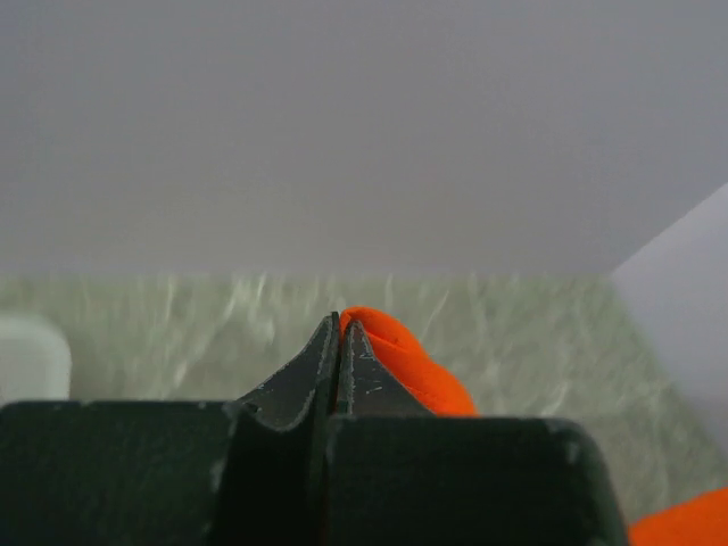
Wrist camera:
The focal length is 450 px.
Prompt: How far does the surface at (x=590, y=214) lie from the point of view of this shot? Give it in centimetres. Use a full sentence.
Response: In this image, the depth of the surface at (x=590, y=214) is roughly 65.7 cm.

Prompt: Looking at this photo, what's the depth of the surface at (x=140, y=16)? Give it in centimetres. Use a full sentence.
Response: The camera is separated from the surface at (x=140, y=16) by 29.3 cm.

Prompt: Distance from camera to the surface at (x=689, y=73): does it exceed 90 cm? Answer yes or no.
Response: No.

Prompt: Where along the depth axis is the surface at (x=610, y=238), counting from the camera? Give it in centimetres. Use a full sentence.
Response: Seen from the camera, the surface at (x=610, y=238) lies at a depth of 73.2 cm.

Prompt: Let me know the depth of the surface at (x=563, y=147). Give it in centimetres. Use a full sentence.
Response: The surface at (x=563, y=147) has a depth from the camera of 52.0 cm.

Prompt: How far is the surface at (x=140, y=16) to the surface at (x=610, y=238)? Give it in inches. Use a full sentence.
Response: The surface at (x=610, y=238) lies at a distance from the surface at (x=140, y=16) of about 28.3 in.

